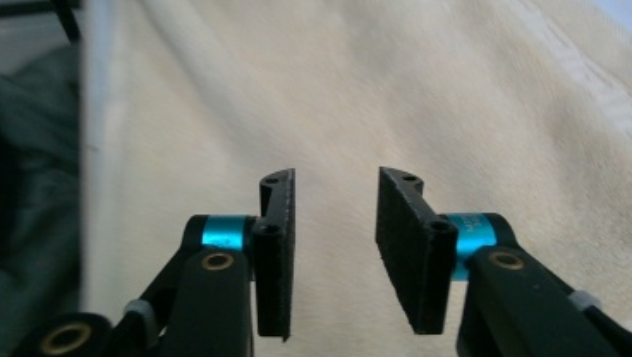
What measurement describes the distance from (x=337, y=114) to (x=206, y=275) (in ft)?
0.640

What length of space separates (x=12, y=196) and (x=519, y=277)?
314 mm

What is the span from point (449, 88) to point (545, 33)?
0.112 meters

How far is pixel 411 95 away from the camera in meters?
0.261

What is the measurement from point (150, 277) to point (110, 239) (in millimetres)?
32

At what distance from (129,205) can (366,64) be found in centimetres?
18.5

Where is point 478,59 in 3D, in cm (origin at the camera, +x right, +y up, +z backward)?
(12.1, 8.9, -28.6)

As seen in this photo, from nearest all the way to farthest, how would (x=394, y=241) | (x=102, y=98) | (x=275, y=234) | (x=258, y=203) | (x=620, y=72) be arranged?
(x=275, y=234), (x=394, y=241), (x=258, y=203), (x=102, y=98), (x=620, y=72)

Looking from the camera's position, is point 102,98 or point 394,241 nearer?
point 394,241

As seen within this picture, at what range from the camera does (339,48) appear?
0.281 m

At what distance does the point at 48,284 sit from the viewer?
22.7 cm

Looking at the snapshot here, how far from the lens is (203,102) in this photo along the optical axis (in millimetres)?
245

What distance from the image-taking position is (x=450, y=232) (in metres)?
0.075

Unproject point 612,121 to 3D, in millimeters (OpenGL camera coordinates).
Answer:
(200, 39, -262)

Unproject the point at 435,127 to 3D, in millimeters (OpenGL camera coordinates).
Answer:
(77, 33, -247)

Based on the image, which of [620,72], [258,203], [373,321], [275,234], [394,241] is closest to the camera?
[275,234]

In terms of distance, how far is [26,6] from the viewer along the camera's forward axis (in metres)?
1.138

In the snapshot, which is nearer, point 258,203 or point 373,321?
point 373,321

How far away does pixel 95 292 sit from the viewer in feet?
0.582

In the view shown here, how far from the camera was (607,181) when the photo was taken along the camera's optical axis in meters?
0.235

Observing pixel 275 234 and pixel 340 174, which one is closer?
pixel 275 234

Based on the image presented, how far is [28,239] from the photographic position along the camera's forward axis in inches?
9.55

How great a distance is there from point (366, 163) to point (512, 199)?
0.286ft
